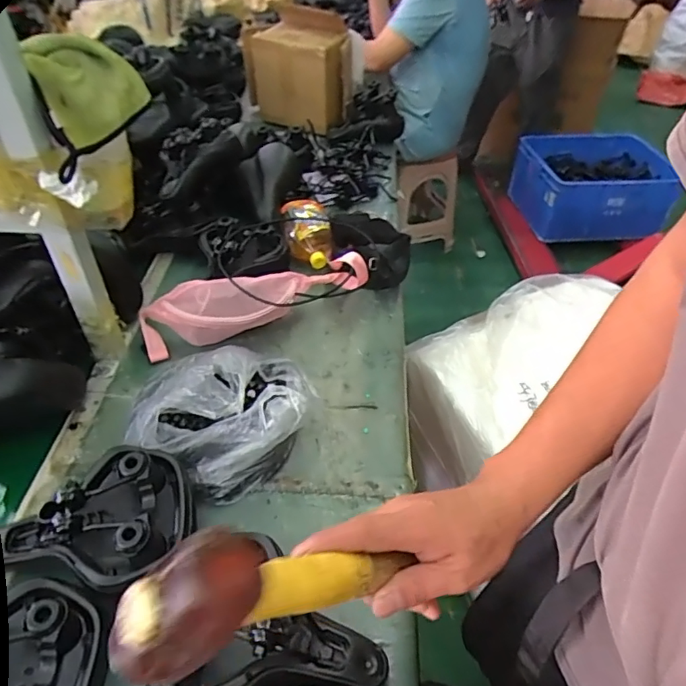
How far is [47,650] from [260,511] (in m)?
0.273

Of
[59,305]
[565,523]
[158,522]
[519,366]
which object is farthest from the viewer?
[519,366]

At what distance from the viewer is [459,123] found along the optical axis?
2055 mm

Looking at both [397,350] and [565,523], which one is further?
[397,350]

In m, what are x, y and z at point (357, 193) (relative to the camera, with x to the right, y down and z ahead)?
(0.037, -0.377, 1.316)

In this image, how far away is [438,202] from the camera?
253.0 centimetres

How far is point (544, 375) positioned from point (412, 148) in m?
1.165

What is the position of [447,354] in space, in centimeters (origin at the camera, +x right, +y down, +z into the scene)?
(23.3, 2.6, 116.0)

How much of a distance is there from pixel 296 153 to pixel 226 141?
239mm

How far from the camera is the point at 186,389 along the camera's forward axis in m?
0.733

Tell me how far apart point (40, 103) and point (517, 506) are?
2.347 ft

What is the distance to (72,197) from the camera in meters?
0.699

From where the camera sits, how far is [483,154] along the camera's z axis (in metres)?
2.708

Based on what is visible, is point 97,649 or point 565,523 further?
point 97,649

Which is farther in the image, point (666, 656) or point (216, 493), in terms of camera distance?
point (216, 493)

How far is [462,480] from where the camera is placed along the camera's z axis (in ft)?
3.644

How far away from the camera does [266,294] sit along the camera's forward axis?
0.936 meters

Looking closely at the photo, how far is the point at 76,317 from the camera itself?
2.817 feet

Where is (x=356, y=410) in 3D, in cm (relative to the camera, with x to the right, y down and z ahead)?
(2.2, 11.0, 84.7)

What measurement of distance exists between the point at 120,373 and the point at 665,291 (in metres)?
0.824

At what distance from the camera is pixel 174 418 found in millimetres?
796

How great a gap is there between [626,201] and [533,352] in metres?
1.327

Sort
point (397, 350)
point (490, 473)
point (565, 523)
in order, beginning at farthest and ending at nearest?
point (397, 350)
point (565, 523)
point (490, 473)
